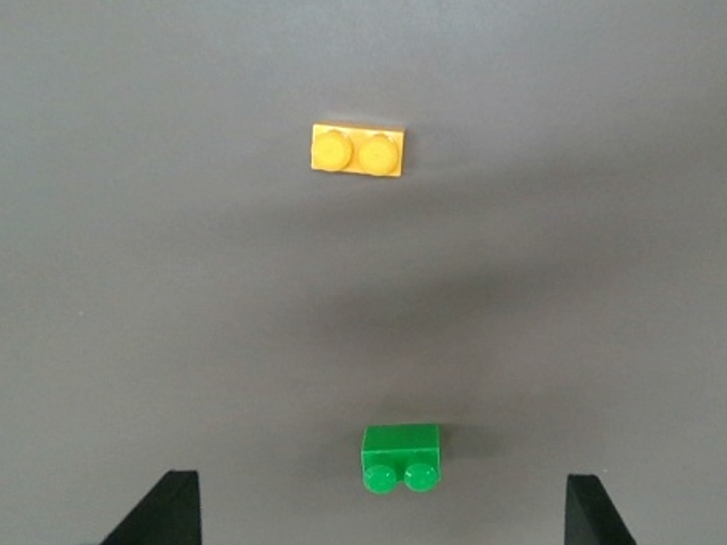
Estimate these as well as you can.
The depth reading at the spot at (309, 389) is 52.9 cm.
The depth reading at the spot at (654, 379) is 50.2 cm.
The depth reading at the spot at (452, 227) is 47.5 cm.
